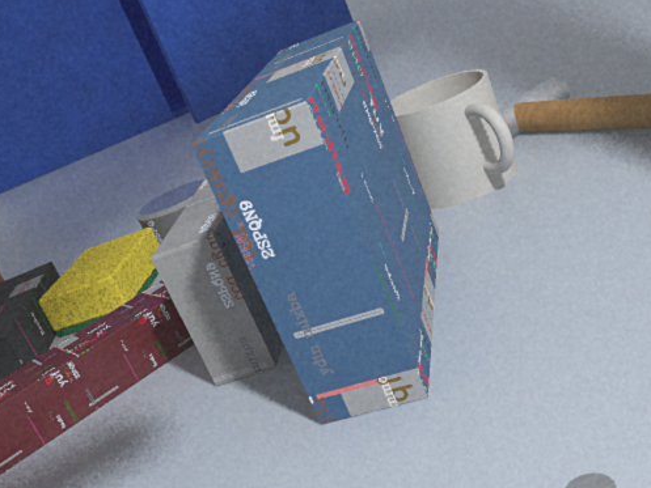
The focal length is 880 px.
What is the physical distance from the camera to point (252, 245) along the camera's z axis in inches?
16.10

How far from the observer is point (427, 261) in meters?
0.542

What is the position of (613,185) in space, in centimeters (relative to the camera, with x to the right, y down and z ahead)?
(18.9, -3.9, 57.8)

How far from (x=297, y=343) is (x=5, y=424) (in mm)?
224

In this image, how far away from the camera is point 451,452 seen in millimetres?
382

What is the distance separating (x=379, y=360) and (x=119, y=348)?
0.223 meters

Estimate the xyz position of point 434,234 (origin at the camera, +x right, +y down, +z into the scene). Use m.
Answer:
(0.074, -0.006, 0.596)

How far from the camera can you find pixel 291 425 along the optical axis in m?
0.456

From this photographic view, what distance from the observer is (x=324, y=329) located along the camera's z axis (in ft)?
1.382

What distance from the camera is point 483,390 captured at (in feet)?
1.365

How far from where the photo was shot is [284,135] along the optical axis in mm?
385

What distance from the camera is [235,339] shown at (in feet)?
1.702

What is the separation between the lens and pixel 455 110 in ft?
2.075

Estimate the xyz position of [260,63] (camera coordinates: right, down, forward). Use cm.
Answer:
(-11.5, -31.6, 154.4)
